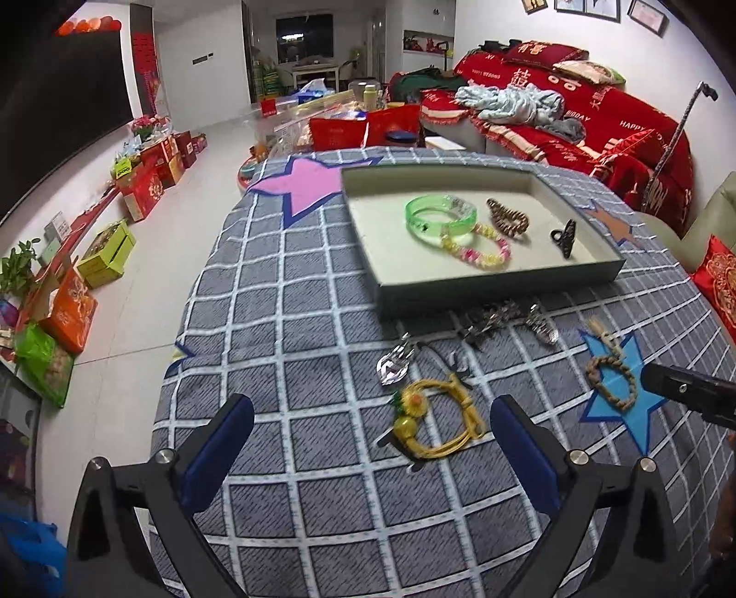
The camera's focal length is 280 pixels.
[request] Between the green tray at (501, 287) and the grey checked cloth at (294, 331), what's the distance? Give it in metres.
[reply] 0.159 m
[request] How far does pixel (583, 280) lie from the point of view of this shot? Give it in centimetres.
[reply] 22.3 cm
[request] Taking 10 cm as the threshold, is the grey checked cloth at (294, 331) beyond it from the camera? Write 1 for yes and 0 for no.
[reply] 1
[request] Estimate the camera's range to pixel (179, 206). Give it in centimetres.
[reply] 150.8 cm
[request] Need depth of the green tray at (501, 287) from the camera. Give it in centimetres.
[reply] 20.3 cm
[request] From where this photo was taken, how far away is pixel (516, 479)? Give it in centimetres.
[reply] 13.2 cm
